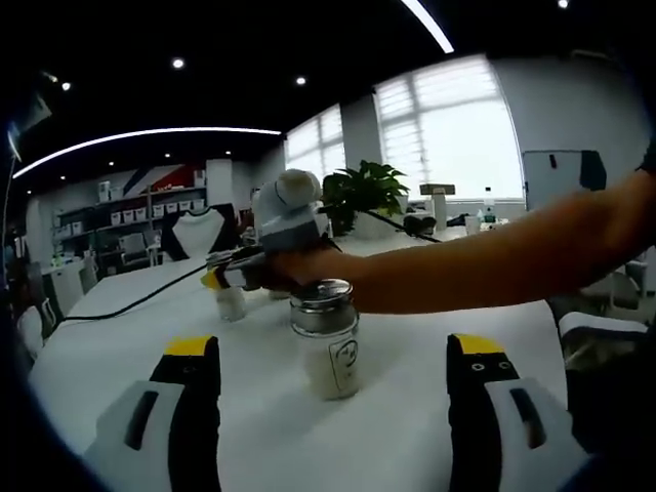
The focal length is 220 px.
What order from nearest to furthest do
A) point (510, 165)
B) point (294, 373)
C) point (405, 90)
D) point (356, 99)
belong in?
point (294, 373) < point (510, 165) < point (405, 90) < point (356, 99)

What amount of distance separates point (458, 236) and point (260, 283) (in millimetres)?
833

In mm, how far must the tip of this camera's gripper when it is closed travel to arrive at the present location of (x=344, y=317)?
11

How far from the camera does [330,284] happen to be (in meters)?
0.146

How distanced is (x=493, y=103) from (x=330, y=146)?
8.261 feet

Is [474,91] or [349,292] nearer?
[349,292]

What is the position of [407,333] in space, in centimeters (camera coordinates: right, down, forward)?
(8.0, 9.9, 21.5)

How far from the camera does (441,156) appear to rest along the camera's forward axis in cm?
207.0

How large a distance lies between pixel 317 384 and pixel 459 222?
4.073ft

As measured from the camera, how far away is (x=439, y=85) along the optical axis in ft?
5.921

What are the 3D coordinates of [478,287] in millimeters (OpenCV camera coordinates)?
(117, 35, 146)

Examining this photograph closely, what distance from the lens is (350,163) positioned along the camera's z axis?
9.717ft

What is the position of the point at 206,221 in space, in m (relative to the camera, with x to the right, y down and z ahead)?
(-0.695, -0.122, 1.017)

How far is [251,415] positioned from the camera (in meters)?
0.114

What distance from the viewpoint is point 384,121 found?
2.470 m

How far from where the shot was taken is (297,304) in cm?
12.4

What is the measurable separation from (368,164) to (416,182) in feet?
5.587

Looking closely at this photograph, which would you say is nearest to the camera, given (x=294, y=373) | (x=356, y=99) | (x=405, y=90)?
(x=294, y=373)

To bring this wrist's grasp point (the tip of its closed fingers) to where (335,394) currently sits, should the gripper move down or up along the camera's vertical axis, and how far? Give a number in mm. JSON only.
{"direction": "down", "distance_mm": 58}

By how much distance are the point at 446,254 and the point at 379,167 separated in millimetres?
824

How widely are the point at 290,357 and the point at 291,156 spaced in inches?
170.85

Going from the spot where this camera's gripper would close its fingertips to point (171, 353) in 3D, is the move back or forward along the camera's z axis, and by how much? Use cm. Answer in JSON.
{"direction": "back", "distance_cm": 5.7}

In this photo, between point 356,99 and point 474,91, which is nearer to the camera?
point 474,91

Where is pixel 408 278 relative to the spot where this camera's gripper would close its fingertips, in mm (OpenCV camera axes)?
(63, -23, 45)

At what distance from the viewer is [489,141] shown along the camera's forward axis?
1.619 metres

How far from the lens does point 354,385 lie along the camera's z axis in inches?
5.31
